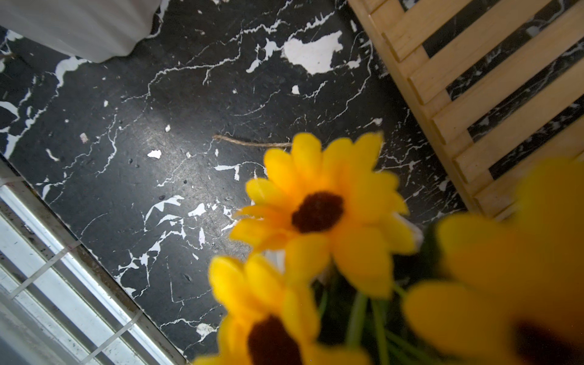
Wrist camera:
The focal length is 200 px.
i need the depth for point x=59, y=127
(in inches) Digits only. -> 5.6
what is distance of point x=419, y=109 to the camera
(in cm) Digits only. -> 13.5
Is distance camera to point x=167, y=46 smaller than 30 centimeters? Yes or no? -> Yes
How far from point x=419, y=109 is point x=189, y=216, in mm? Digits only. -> 177
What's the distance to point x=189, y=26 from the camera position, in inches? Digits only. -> 5.3
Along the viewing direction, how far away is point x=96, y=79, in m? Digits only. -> 0.138
